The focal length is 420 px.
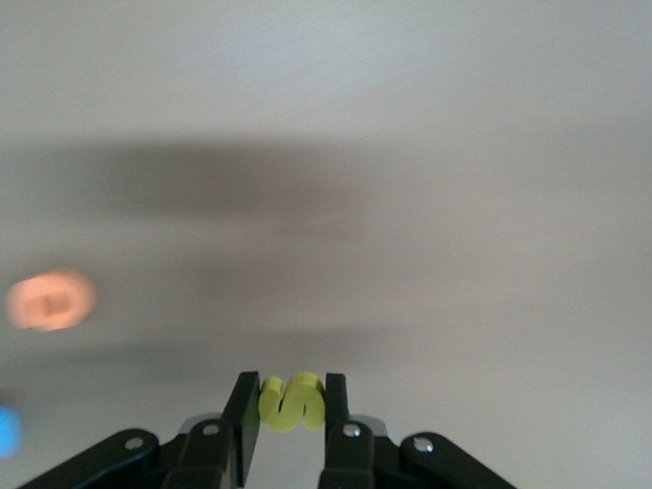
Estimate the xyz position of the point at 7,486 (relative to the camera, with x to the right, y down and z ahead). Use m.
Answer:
(-0.160, 0.122, 0.209)

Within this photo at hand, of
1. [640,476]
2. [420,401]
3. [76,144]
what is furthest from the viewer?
[640,476]

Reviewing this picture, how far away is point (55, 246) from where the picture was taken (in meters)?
0.176

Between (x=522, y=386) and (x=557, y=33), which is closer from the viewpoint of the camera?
(x=557, y=33)

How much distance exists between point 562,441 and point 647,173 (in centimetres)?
15.2

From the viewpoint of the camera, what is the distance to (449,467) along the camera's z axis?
10.0 cm

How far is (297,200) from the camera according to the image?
18.1 centimetres

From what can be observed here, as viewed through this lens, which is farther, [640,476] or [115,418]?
[640,476]

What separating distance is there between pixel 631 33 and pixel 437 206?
0.105 meters

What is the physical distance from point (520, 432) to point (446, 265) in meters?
0.114

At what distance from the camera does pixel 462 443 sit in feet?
0.756

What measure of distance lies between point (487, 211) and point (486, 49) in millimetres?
68

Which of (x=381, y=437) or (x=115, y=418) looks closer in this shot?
(x=381, y=437)

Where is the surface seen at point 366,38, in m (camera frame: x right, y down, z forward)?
(0.016, -0.080, 0.164)

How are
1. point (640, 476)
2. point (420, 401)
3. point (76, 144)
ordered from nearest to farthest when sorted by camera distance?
point (76, 144) < point (420, 401) < point (640, 476)

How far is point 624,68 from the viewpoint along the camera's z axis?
17.8cm

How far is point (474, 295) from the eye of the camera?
0.203m

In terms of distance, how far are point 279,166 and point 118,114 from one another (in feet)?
0.215

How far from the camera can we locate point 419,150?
0.180 meters

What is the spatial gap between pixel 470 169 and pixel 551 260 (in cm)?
6.3

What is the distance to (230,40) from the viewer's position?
6.29 inches

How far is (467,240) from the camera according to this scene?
0.194 m

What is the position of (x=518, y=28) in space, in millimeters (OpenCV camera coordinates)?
(77, -87, 169)
